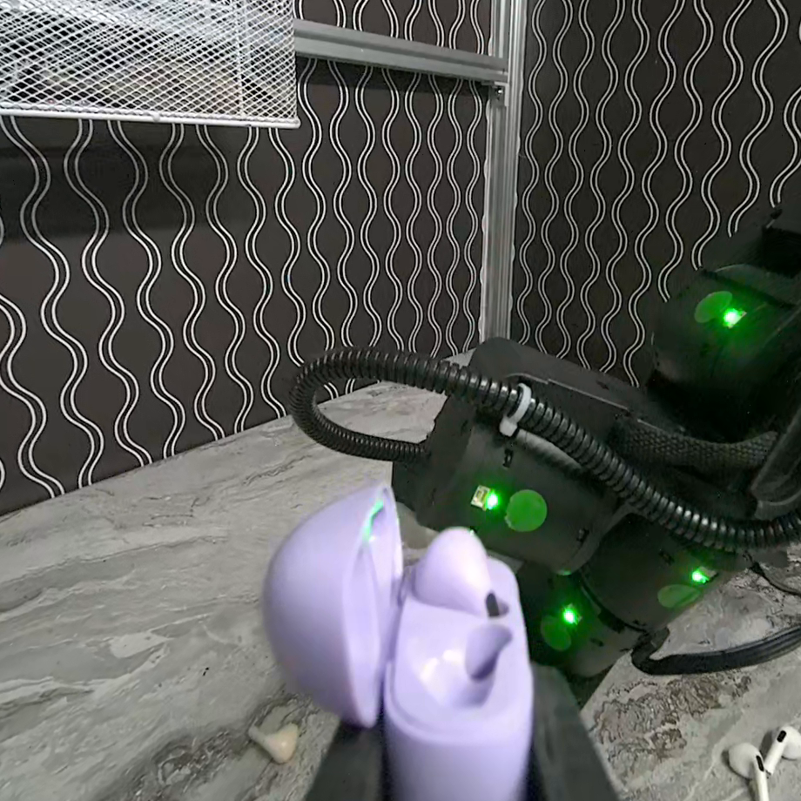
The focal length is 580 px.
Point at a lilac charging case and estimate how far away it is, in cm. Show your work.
Location: (396, 644)
Endpoints: (352, 723), (520, 605)
Size in the image = √((520 - 352)² + (723 - 605)²) = 205 px
Real size ≈ 2.7 cm
Distance = focal length × real size / size in the image = 580 × 2.7 / 205 = 7.6 cm
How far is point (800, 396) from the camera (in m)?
0.186
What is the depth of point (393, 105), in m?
0.786
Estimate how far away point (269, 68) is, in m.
0.502
